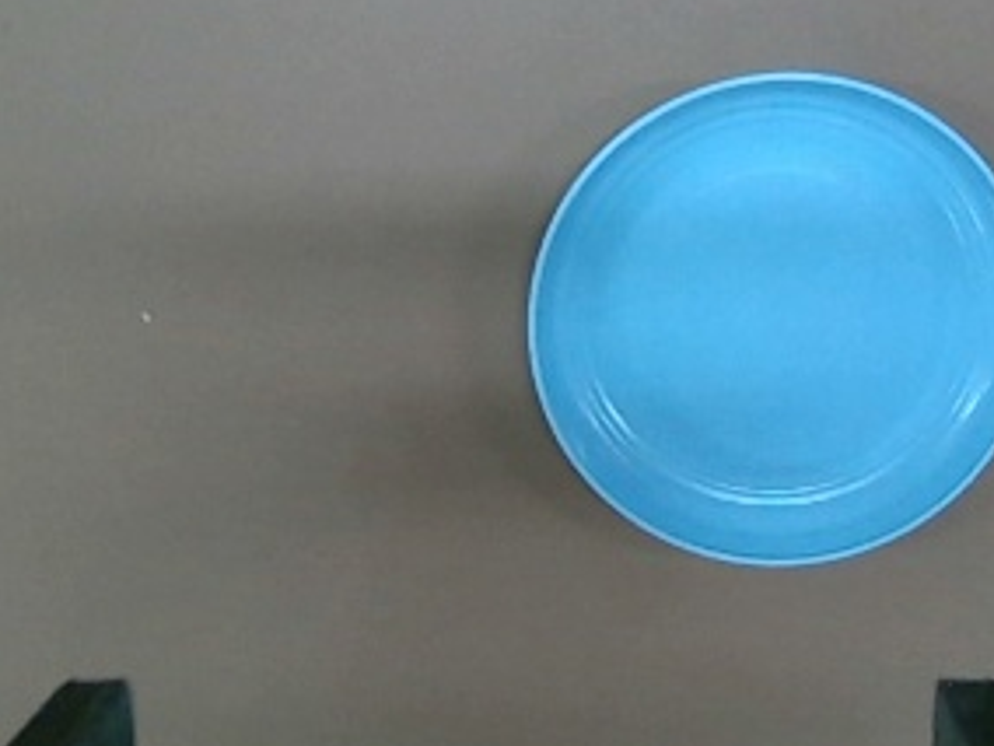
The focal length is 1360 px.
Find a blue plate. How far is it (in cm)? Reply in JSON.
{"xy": [789, 288], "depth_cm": 53.8}
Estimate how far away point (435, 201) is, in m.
0.54
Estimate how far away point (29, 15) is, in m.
0.52
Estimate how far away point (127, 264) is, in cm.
53.6
